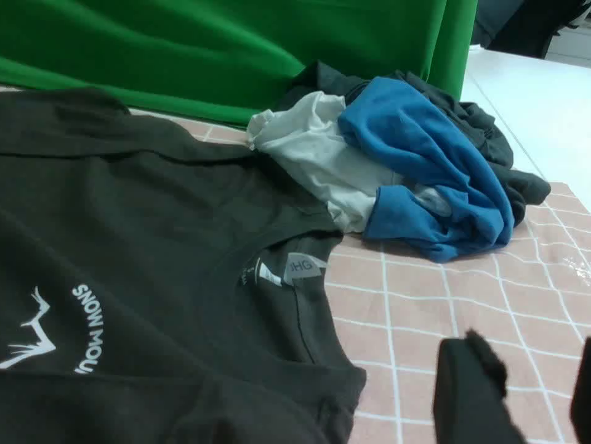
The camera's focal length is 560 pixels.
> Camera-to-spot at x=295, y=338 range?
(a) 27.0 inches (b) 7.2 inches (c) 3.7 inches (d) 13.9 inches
(d)
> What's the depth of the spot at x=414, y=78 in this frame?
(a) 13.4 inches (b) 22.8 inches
(b)
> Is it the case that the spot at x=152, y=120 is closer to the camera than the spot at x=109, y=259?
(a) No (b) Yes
(a)
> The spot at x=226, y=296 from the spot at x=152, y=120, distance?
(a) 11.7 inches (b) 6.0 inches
(a)
